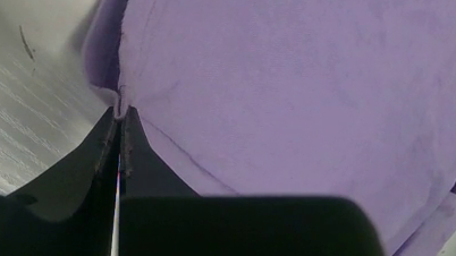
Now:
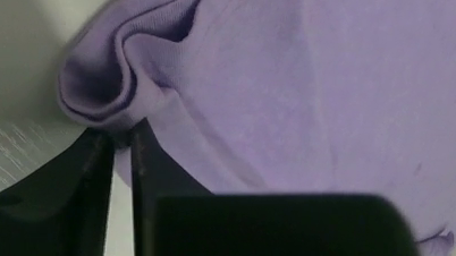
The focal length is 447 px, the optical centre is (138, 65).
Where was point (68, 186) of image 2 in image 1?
on the gripper
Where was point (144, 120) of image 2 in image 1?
on the gripper
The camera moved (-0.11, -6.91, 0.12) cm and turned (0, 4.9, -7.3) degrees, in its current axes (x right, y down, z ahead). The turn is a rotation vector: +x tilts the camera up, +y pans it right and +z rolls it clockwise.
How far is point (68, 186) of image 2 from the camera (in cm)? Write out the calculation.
In image 1: it moves with the camera, so can't triangulate
Depth by eye ≈ 8.3 cm
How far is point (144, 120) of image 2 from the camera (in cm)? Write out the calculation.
In image 1: it moves with the camera, so can't triangulate
Depth by eye ≈ 13.1 cm
